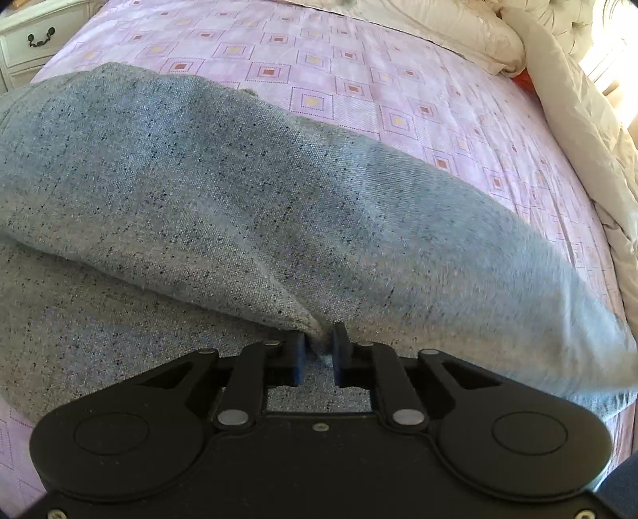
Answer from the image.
Which would the camera see as farther away: the spot at pixel x=166, y=251 or the spot at pixel x=545, y=90?
The spot at pixel x=545, y=90
checking depth order, the spot at pixel x=501, y=64 or the spot at pixel x=167, y=225 nearer the camera?
The spot at pixel x=167, y=225
What's the distance from my viewpoint to the spot at pixel x=482, y=220?
17.5 centimetres
What's the distance to the spot at pixel x=234, y=234 from the camera position?
13.6 centimetres
Tell me the distance from the camera to the spot at pixel x=262, y=268.
13.6 centimetres
